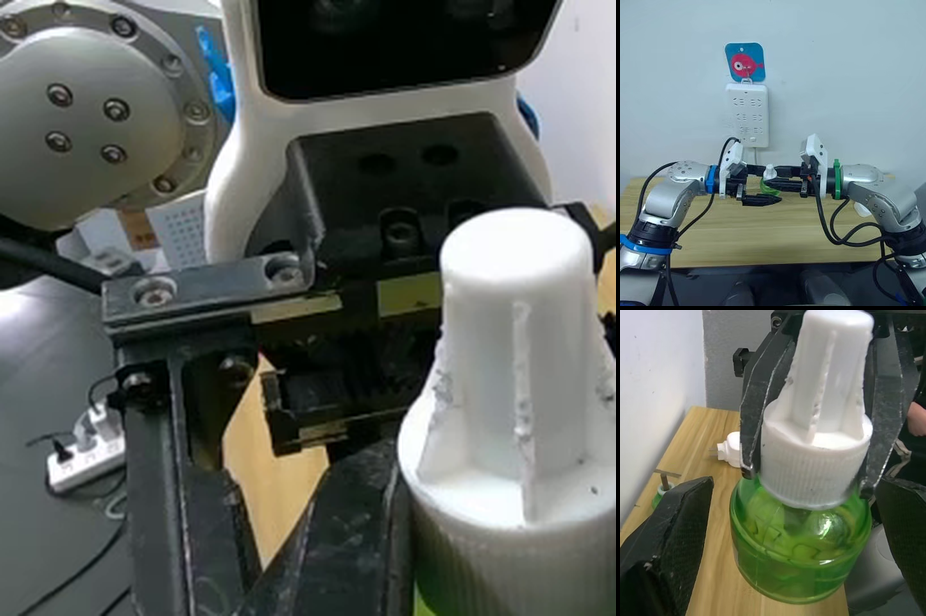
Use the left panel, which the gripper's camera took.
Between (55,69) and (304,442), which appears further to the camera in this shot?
(55,69)

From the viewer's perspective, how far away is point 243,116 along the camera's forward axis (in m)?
0.144

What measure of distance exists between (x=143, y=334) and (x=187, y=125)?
0.107 m

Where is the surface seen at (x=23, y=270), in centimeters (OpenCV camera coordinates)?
(-7.4, -0.9, 25.4)

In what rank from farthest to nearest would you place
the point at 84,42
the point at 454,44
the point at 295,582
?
the point at 84,42
the point at 454,44
the point at 295,582

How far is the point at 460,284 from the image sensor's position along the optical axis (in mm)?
78

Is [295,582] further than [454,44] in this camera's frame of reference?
No

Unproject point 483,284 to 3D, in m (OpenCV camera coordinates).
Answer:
(0.015, -0.002, 0.076)

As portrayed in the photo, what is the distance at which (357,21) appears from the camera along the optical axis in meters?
0.121

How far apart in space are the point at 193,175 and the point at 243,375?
0.382 ft

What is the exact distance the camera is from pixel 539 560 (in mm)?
81

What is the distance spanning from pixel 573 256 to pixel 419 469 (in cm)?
2.5

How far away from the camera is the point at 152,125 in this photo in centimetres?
22.4

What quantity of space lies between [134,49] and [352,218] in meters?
0.101

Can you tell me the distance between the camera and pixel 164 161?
0.232 meters

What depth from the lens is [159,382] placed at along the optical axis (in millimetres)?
129

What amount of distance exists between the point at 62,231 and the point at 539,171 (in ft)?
0.511

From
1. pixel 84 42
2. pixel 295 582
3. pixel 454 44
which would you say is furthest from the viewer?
pixel 84 42

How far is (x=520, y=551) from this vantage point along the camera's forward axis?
0.264ft

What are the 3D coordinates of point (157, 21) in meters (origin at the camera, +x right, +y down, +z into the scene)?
(-0.033, -0.064, 0.213)

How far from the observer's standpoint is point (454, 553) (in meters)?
0.085

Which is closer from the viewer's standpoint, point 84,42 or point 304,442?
point 304,442
